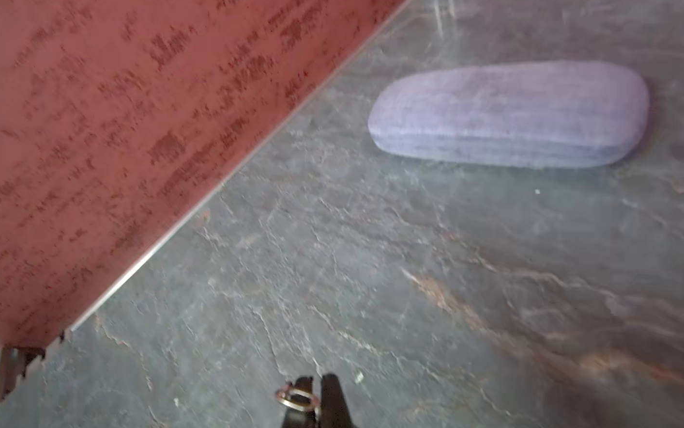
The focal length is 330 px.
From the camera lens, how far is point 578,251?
0.613ft

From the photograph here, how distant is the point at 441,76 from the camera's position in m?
0.240

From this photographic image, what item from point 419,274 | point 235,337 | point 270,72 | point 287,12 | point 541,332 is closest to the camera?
point 541,332

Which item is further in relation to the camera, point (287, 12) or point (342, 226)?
point (287, 12)

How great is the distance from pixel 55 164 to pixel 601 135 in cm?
44.8

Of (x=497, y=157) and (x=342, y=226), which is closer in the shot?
(x=497, y=157)

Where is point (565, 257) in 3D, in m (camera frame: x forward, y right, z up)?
(0.188, 0.118, -0.022)

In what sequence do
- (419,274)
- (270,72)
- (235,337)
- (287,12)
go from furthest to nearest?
(270,72) → (287,12) → (235,337) → (419,274)

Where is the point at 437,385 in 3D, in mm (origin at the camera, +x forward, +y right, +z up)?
(178, 49, -84)

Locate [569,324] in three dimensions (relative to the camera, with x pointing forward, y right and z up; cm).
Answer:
(17.2, 11.0, -5.0)

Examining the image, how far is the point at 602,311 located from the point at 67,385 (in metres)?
0.418

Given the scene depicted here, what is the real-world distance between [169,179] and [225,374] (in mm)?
257

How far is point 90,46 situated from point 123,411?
0.997 feet

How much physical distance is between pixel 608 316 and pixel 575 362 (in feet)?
0.086

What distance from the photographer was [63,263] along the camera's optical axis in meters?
0.360

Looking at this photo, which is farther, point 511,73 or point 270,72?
point 270,72

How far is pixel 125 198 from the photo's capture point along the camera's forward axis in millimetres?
367

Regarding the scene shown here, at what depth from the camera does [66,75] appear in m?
0.282

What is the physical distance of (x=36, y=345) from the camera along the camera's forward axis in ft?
1.274

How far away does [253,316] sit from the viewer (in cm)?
24.5

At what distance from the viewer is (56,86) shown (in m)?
0.281

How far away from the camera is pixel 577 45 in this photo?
0.840 feet

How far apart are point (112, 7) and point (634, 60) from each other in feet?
1.355
